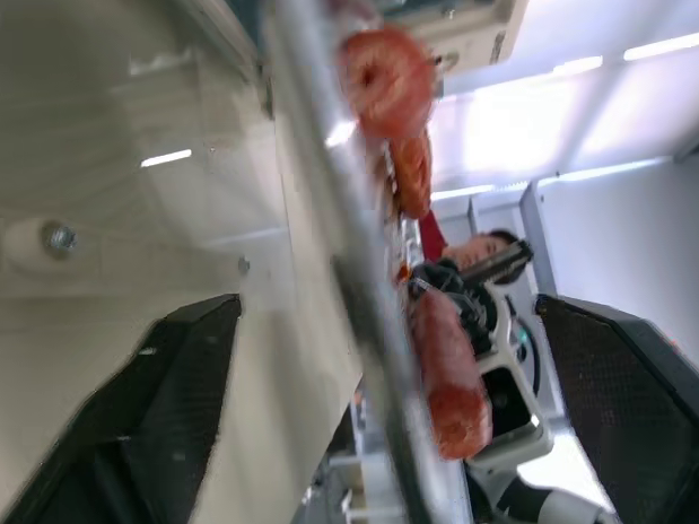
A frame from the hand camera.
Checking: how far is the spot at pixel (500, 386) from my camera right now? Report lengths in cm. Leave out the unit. 23.3
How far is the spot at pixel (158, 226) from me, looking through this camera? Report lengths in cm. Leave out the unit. 20.0
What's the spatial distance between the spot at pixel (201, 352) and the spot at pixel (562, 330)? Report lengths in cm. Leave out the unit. 7.1
